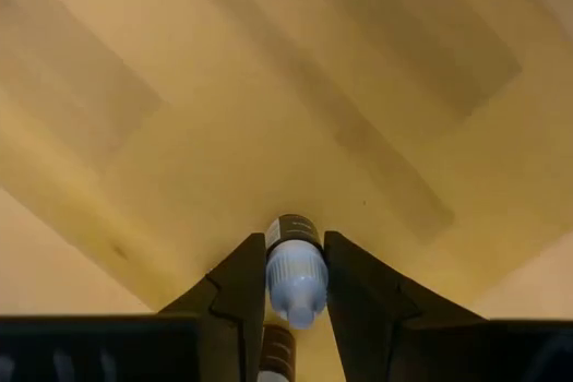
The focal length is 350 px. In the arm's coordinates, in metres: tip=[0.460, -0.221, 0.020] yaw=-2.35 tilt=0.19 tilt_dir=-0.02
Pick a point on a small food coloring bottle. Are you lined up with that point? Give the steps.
Small food coloring bottle: pixel (295, 261)
Where the gripper would land: (298, 250)
Offset right in the image: about 0.000 m
Offset up in the image: about 0.004 m
Image right, in the arm's axes = (cos(yaw), sin(yaw)) = (cos(-2.35), sin(-2.35)) = (-0.703, -0.711)
Image up, in the arm's axes = (-sin(yaw), cos(yaw)) = (0.711, -0.703)
Move = offset right * image right + offset up * image up = 0.000 * (-0.703, -0.711) + 0.004 * (0.711, -0.703) = (0.003, -0.003) m
Goal = tip + move = (0.460, -0.221) + (0.003, -0.003) = (0.463, -0.224) m
Length of the move = sqrt(0.003^2 + (-0.003)^2) = 0.004 m
Lined up (within 0.02 m)? 0.004 < 0.02, so yes
